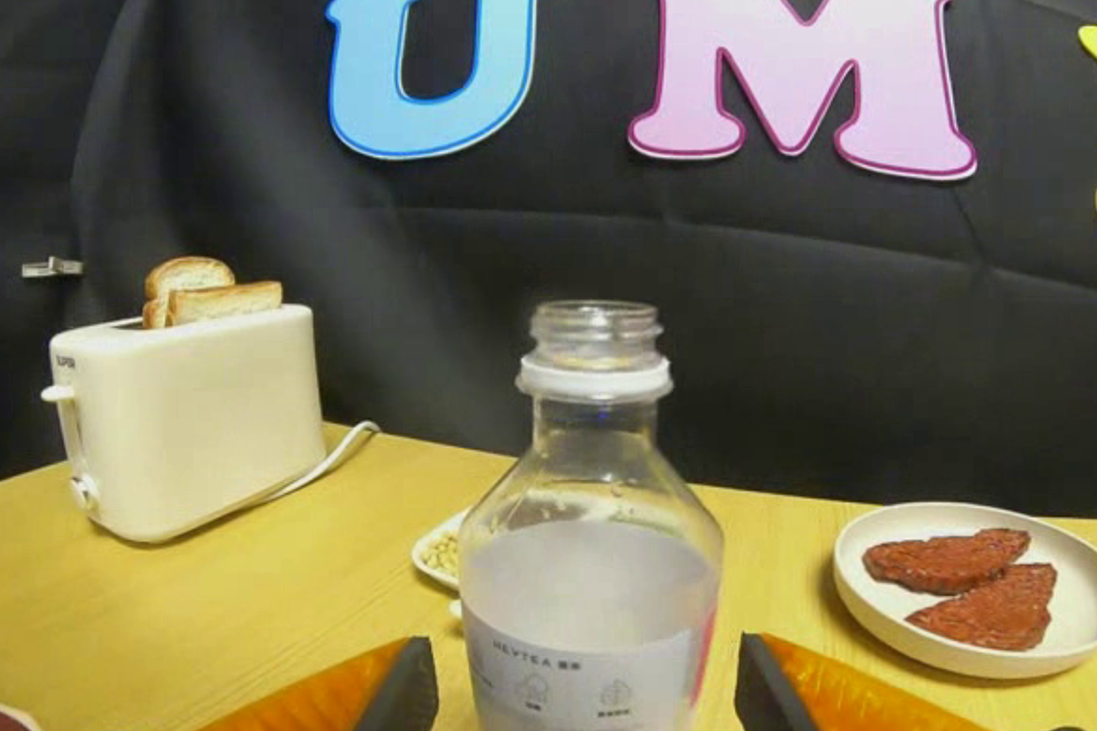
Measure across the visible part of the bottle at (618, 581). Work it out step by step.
True size ≈ 5.1 cm
Edge pixels: (460, 581), (721, 581)
Size in pixels = 721 − 460 = 261 px
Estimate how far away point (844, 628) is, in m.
0.258
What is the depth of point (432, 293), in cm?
64.3
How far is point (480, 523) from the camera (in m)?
0.116
